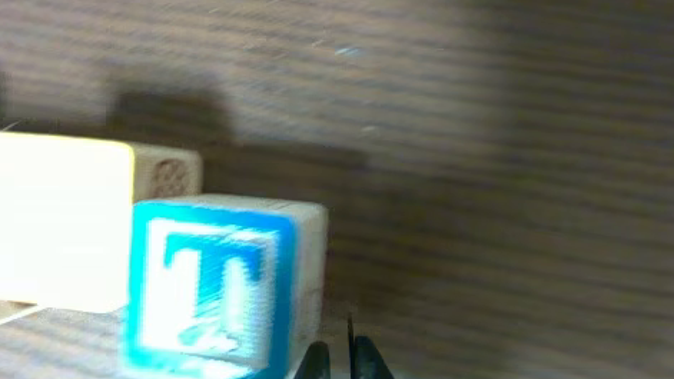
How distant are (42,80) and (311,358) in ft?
0.309

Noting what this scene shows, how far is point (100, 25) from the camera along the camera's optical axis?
0.112m

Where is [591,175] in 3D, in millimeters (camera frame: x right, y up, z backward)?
(54, 3, -99)

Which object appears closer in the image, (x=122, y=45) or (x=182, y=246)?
(x=182, y=246)

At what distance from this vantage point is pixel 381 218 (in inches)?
4.10

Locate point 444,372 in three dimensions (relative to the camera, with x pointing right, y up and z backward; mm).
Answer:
(24, -41, -103)

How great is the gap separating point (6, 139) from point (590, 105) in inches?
4.49

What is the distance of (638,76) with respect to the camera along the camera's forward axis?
0.319 ft

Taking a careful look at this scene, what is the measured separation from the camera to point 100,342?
0.113 metres

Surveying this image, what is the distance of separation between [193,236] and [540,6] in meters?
0.084

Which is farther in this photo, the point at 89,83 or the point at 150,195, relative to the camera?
the point at 89,83

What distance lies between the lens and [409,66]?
4.05 inches

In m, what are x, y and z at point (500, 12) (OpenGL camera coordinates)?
(0.035, 0.038, -0.100)

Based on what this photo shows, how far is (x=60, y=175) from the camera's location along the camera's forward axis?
0.270ft

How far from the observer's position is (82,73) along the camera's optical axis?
0.112m

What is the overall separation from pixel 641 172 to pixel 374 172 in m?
0.056

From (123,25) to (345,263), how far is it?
77 mm

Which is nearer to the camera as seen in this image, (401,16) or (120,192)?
(120,192)

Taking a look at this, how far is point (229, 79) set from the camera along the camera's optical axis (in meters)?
0.108

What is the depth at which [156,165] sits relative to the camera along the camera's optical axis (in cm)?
9.1

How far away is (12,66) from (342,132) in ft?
0.277
